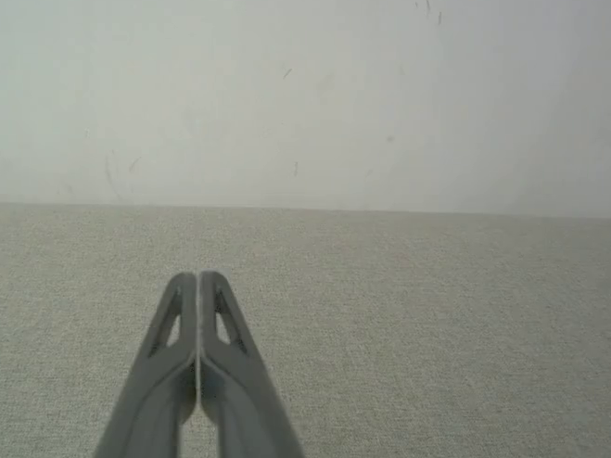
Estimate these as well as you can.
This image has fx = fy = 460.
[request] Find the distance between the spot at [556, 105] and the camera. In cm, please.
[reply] The depth is 68.9 cm.
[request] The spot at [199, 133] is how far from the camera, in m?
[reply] Depth: 0.596 m.
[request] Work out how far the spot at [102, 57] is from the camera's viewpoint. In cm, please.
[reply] 51.6 cm from the camera.
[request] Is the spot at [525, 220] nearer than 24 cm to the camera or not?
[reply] Nope.
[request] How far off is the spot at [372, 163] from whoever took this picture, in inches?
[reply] Somewhere near 26.6 in.
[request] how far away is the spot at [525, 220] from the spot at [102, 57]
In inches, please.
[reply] roughly 19.9 in
